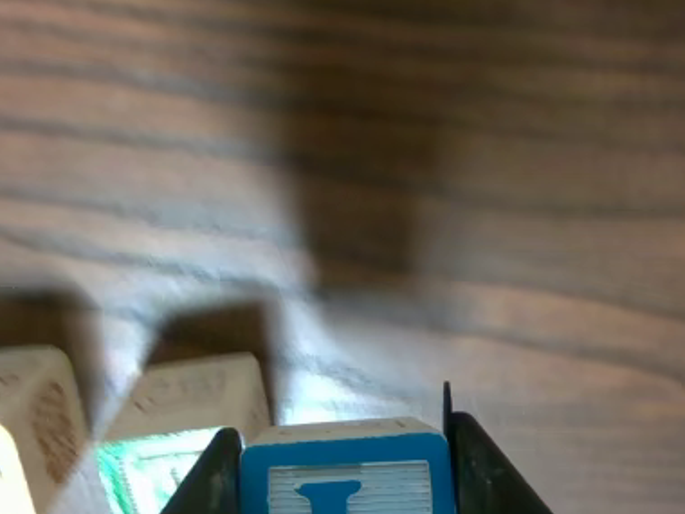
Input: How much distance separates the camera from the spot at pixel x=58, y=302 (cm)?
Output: 13.6 cm
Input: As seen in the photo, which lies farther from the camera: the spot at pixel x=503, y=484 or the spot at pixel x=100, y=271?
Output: The spot at pixel x=100, y=271
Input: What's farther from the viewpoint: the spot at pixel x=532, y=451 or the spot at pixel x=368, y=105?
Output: The spot at pixel x=532, y=451
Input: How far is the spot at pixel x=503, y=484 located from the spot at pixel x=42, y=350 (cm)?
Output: 11.3 cm
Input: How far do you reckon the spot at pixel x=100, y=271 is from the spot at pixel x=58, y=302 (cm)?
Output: 1.3 cm
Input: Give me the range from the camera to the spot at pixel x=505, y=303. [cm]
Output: 14.0 cm
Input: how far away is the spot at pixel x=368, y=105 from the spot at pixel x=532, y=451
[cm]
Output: 9.9 cm
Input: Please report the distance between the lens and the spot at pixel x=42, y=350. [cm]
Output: 13.7 cm
